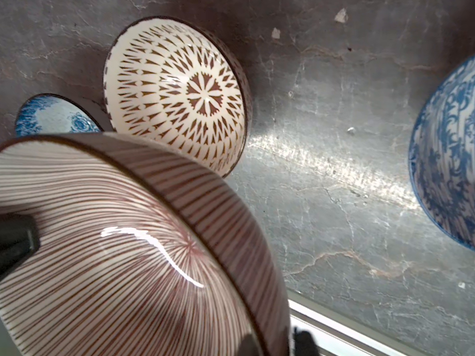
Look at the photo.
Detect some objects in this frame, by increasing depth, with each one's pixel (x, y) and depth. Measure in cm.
brown patterned bowl: [170, 82], 26.9 cm
small blue white bowl: [47, 113], 29.7 cm

